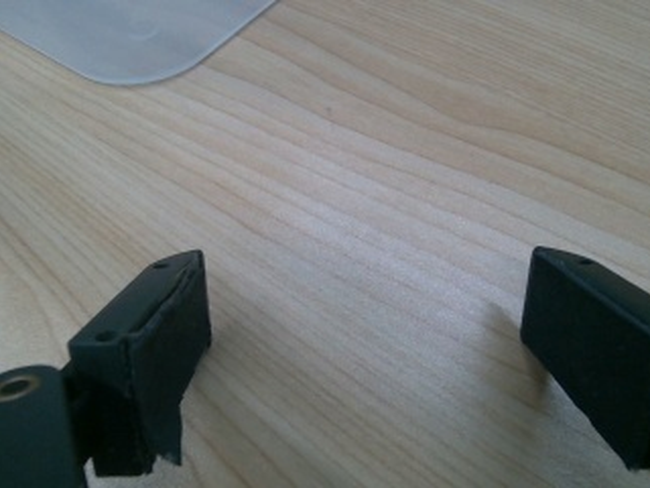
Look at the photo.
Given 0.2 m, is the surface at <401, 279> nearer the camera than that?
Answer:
Yep.
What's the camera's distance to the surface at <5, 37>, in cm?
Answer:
About 16.2 cm.
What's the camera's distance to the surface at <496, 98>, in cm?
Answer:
About 14.3 cm.
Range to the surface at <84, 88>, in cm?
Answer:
About 14.8 cm.
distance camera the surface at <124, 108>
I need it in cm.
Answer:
About 14.3 cm.
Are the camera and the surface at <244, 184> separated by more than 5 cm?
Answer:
Yep.
